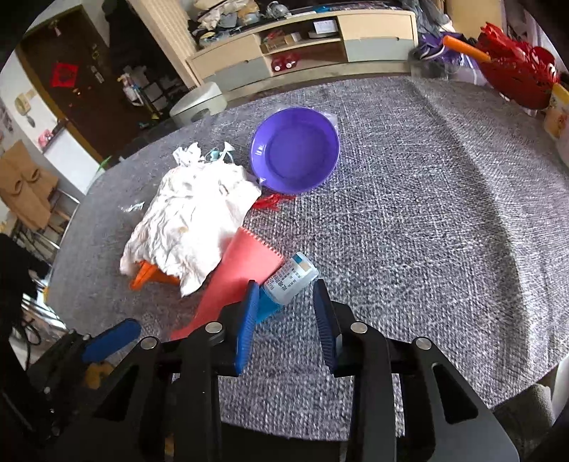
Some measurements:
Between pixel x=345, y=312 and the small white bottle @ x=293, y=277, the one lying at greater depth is the small white bottle @ x=293, y=277.
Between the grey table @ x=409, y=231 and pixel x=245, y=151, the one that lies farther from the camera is pixel x=245, y=151.
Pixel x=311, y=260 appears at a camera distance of fifteen centimetres.
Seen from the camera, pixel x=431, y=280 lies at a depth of eleven centimetres.
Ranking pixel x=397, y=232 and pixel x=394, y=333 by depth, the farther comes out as pixel x=397, y=232.
